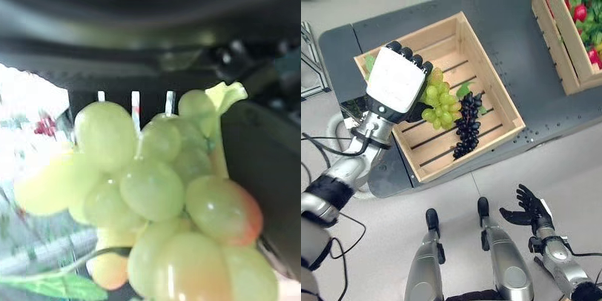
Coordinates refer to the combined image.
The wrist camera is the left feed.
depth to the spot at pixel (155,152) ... 76 mm.
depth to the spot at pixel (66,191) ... 78 mm.
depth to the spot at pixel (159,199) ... 70 mm.
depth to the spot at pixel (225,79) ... 66 mm.
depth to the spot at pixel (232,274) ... 65 mm.
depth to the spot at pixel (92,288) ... 198 mm.
